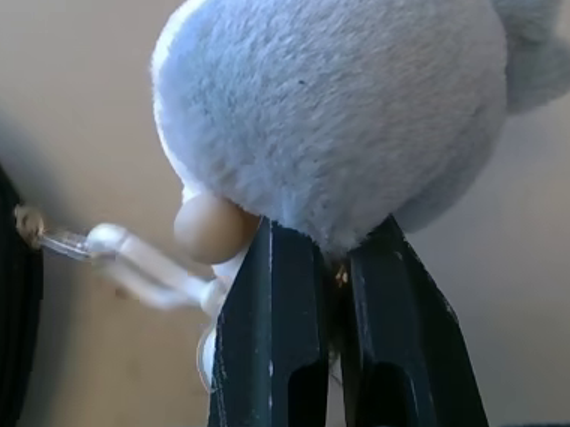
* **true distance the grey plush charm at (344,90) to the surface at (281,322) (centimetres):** 4
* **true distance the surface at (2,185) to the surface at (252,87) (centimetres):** 10
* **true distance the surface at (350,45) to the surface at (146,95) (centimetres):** 11
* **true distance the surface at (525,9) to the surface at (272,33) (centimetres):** 6
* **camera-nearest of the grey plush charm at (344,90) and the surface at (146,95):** grey plush charm at (344,90)
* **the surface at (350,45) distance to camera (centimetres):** 10
